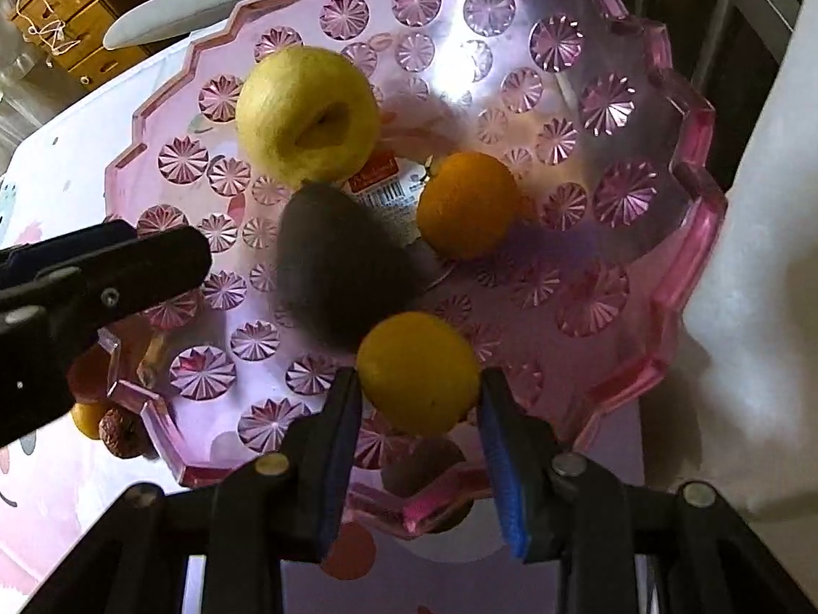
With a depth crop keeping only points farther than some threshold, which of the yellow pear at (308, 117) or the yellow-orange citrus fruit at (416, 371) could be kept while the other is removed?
the yellow pear
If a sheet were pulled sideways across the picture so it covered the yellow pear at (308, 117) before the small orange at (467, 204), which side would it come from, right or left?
left
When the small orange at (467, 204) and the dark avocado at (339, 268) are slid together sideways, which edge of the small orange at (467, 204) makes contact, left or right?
left
